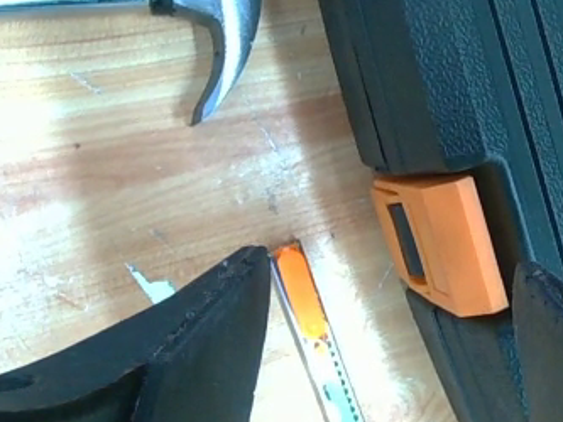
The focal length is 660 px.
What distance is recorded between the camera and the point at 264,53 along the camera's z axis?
20.2cm

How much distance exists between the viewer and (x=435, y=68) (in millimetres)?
149

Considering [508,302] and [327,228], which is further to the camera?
[327,228]

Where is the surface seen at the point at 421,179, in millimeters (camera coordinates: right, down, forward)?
(35, -8, 164)

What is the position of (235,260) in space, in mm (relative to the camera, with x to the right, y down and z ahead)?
(-9, 10, 142)

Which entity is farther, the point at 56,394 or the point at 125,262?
the point at 125,262

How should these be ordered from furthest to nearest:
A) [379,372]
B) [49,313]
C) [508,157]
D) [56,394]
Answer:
[379,372]
[49,313]
[508,157]
[56,394]

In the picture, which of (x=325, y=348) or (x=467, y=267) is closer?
(x=467, y=267)

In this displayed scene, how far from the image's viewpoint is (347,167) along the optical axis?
212mm

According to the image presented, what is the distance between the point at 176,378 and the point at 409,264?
0.321 feet

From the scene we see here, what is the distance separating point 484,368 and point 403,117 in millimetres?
69

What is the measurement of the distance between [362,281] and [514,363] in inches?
2.58

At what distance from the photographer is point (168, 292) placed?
0.660ft

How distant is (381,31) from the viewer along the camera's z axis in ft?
0.499

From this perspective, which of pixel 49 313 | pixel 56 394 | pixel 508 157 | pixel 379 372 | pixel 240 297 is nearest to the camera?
pixel 56 394

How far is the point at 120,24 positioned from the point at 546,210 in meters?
0.127

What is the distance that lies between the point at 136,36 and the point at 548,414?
0.148 m

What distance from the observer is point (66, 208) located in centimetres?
19.3

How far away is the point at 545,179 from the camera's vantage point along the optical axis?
154 millimetres

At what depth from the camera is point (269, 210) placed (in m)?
0.207

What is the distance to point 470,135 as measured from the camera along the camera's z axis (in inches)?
5.92

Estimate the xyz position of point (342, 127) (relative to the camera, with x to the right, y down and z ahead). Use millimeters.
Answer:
(20, -27, 210)

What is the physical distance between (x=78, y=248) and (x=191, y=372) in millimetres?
108
